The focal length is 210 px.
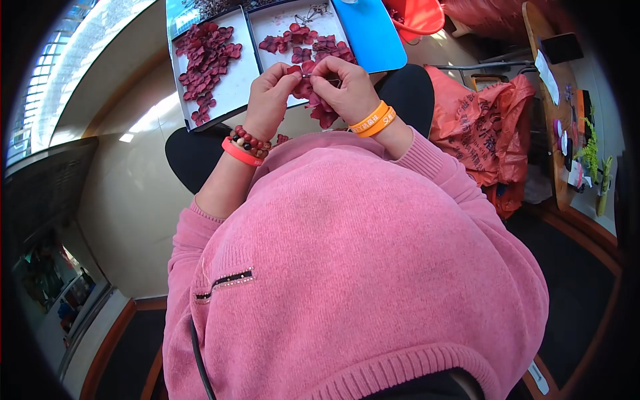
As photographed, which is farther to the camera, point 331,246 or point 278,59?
point 278,59

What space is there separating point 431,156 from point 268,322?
26.8cm

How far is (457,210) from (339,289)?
0.119 meters

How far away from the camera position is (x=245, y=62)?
0.377 m

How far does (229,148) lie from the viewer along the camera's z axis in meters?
0.247

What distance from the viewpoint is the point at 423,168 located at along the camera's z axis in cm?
25.0

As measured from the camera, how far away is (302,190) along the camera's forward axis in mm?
163

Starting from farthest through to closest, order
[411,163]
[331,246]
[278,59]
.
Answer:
[278,59]
[411,163]
[331,246]

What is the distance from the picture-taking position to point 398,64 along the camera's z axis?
0.407 metres

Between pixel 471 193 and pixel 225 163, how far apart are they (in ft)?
1.180

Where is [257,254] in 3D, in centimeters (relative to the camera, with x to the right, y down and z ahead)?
(-4.2, 3.5, 13.4)

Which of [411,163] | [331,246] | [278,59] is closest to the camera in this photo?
[331,246]

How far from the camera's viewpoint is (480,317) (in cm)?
9.4

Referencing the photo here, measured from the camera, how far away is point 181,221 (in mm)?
254

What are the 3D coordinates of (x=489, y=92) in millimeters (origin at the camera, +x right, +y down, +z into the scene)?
(550, -356, 404)

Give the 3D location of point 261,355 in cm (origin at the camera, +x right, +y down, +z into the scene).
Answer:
(-3.6, 9.7, 10.0)

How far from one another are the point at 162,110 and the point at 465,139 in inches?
55.91

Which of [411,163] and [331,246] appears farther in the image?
[411,163]

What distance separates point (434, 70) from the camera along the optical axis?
61.1cm

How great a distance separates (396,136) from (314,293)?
8.19 inches

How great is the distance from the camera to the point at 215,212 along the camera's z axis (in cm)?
25.6

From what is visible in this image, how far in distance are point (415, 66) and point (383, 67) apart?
9.6 cm
